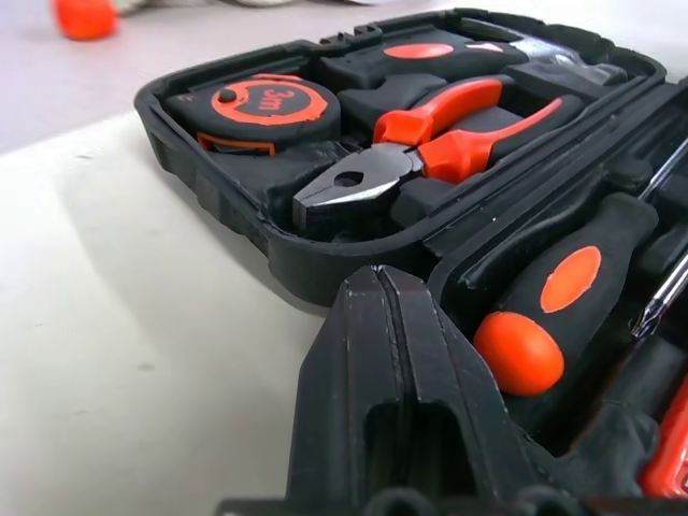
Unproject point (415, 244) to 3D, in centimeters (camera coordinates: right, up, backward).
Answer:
(1.8, 0.4, -10.5)

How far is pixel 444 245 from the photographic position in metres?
0.11

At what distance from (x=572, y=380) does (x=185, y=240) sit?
0.12 m

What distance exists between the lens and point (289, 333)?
4.48 inches

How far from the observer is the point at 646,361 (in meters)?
0.10

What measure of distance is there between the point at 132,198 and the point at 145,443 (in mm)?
91

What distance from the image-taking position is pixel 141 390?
3.78 inches

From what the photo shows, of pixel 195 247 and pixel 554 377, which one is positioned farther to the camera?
pixel 195 247

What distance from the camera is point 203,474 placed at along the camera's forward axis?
3.33 inches

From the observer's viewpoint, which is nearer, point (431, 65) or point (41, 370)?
point (41, 370)

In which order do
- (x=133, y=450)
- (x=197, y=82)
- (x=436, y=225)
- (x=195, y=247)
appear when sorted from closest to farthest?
1. (x=133, y=450)
2. (x=436, y=225)
3. (x=195, y=247)
4. (x=197, y=82)

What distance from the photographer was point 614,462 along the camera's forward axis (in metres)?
0.08

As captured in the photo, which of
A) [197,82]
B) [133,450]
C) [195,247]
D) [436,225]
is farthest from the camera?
[197,82]

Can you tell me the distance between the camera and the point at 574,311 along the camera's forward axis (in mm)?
99

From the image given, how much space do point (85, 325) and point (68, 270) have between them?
2.3 centimetres

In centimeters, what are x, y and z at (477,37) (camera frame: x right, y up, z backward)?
(7.7, 12.9, -24.4)

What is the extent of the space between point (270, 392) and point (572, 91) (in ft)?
0.56

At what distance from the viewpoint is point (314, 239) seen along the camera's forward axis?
11.7cm

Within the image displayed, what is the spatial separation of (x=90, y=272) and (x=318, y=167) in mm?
74

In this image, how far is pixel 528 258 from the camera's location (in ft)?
0.39

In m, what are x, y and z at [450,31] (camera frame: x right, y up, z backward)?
(0.063, 0.135, -0.250)

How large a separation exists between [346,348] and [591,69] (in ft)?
0.68
